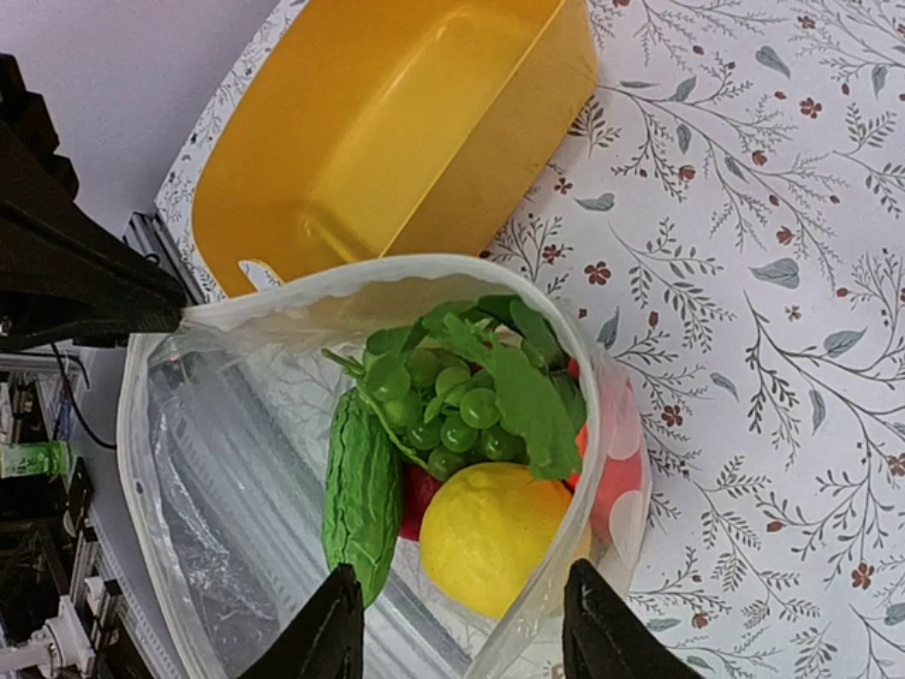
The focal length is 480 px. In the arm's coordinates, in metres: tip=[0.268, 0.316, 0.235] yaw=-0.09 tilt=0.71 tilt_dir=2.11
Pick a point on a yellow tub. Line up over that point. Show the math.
Yellow tub: pixel (398, 123)
Where the gripper would land: (617, 450)
Offset right in the picture ≈ -0.162 m
Offset up in the picture ≈ 0.272 m
Picture right, in the arm's axes = (cos(yaw), sin(yaw)) = (cos(-0.09), sin(-0.09)) = (0.996, -0.090)
Picture up, in the arm's axes = (-sin(yaw), cos(yaw)) = (0.090, 0.996)
Move = offset right × picture right + offset up × picture up = -0.162 × (0.996, -0.090) + 0.272 × (0.090, 0.996) = (-0.137, 0.285) m
Goal = tip + move = (0.268, 0.316) + (-0.137, 0.285) = (0.131, 0.601) m
Length of the move = √((-0.137)² + 0.285²) = 0.316 m
Already lined up (within 0.02 m)? 0.316 ≥ 0.02, so no
